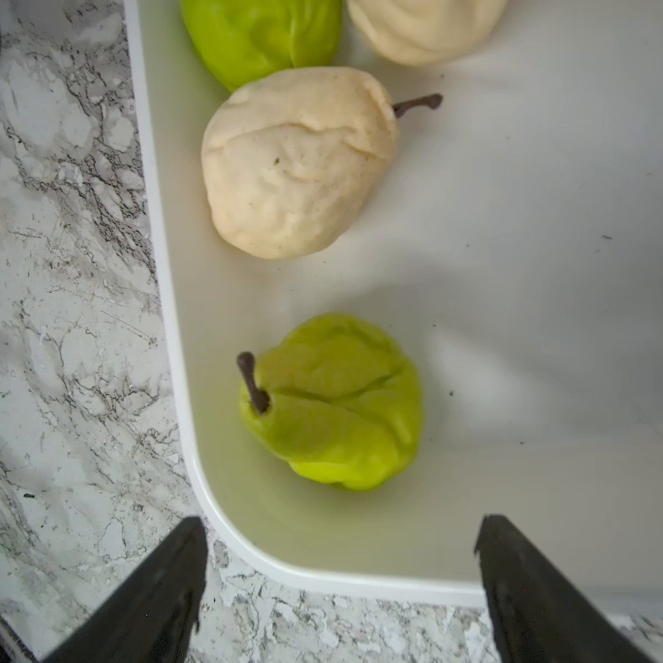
Operator: From the tips of the fingers, how far is it to the cream pear? Reply in plain English.
Robot: About 114 millimetres straight-line.
